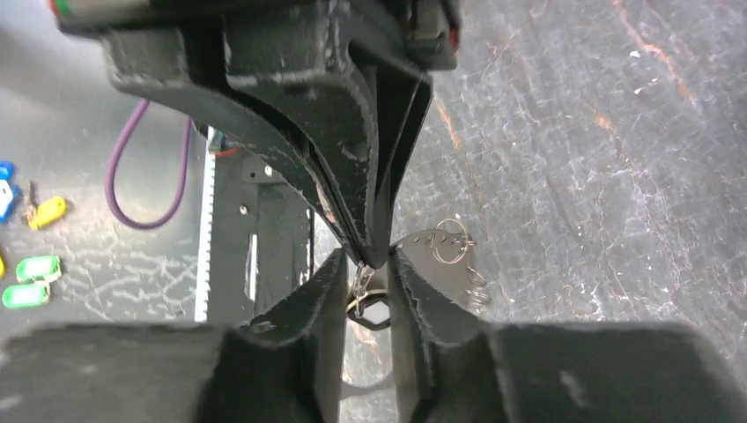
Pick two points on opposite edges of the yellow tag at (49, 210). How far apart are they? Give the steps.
Physical size ~ 4.9 cm
Opposite edges: (28, 222), (65, 202)
Size in pixels = sqrt((65 - 28)**2 + (222 - 202)**2) = 42 px
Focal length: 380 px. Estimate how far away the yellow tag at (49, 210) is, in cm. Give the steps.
Distance from the camera = focal length * physical size / size in pixels = 380 * 4.9 / 42 = 44.3 cm
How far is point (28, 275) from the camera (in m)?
0.429
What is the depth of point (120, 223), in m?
0.442
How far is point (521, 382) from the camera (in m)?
0.030
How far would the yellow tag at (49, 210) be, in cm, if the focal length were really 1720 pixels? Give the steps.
Distance from the camera = focal length * physical size / size in pixels = 1720 * 4.9 / 42 = 200.7 cm
